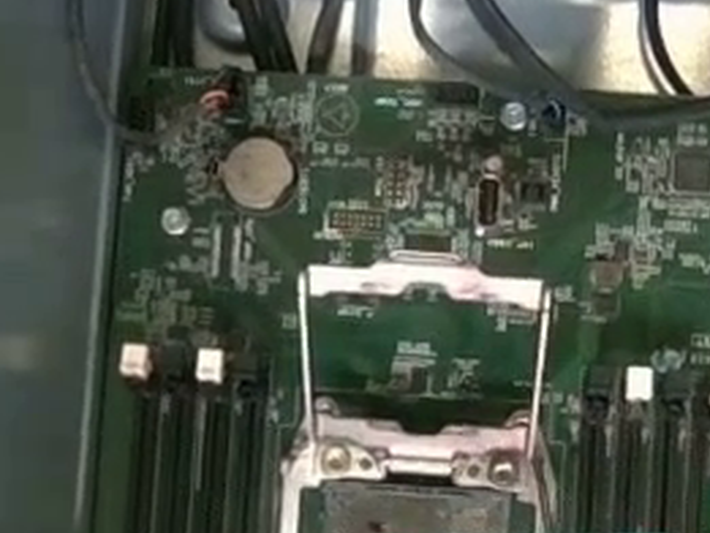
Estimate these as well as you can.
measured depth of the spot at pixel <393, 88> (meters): 0.31
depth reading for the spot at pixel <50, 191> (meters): 0.27
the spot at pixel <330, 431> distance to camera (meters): 0.29
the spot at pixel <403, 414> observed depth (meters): 0.30
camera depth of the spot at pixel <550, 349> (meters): 0.30
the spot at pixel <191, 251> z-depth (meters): 0.31
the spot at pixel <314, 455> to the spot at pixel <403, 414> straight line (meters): 0.03
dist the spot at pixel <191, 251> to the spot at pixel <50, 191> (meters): 0.05
